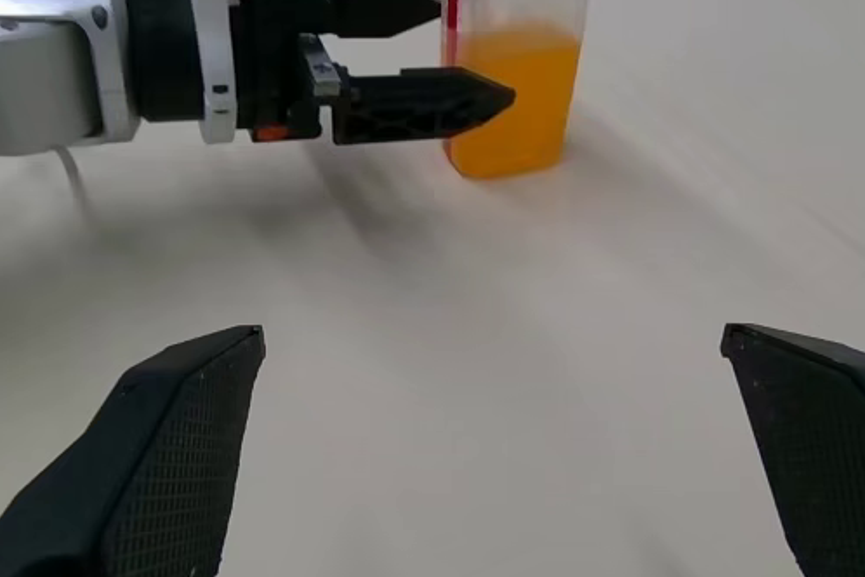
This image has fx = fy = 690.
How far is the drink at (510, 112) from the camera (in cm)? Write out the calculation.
Physical size ≈ 7.0 cm
Edge pixels: (502, 175), (521, 27)
Size in pixels = sqrt((521 - 502)^2 + (175 - 27)^2) = 149 px
Distance = focal length * physical size / size in pixels = 690 * 7.0 / 149 = 32.4 cm
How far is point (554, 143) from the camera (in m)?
0.331
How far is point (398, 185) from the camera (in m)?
0.325
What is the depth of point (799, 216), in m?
0.310
